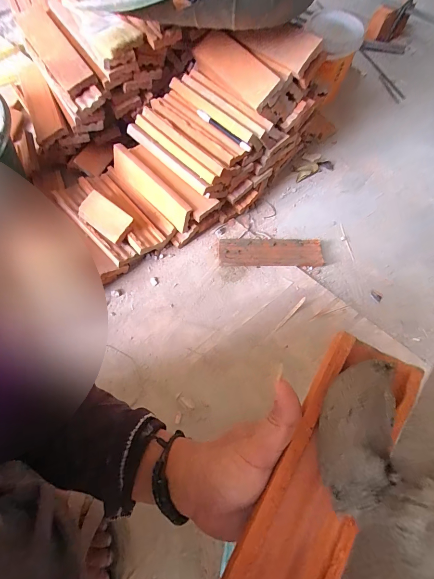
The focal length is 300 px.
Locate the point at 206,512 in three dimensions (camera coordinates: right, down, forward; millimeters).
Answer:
(-7, 156, 209)

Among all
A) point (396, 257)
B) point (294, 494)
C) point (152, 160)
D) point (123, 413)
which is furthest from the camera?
point (396, 257)

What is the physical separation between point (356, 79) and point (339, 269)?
0.79 metres

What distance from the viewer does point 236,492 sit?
0.648 feet

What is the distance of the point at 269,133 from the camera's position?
1.883 ft

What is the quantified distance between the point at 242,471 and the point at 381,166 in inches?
34.58

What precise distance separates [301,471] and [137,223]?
0.54 meters

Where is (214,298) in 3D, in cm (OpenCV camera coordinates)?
(-0.4, 1.9, 59.5)

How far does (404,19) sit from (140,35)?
118.5cm

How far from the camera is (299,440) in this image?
0.20 meters

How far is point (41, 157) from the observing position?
0.71 metres

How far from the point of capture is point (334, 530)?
19.2 centimetres

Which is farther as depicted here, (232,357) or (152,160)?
(152,160)

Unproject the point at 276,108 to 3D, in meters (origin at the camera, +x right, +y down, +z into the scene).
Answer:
(0.115, -0.348, 0.576)

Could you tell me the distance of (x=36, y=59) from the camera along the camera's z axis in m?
0.57

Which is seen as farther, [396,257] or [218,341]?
[396,257]

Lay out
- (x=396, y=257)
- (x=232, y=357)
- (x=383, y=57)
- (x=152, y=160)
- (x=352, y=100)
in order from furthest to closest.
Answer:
1. (x=383, y=57)
2. (x=352, y=100)
3. (x=396, y=257)
4. (x=152, y=160)
5. (x=232, y=357)

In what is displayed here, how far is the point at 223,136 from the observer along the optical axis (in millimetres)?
586

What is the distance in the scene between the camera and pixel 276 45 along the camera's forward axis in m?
0.54

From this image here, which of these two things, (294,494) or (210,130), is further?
(210,130)

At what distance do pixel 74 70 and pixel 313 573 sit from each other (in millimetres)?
739

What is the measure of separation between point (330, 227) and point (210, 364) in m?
0.43

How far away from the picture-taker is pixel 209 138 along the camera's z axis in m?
0.58
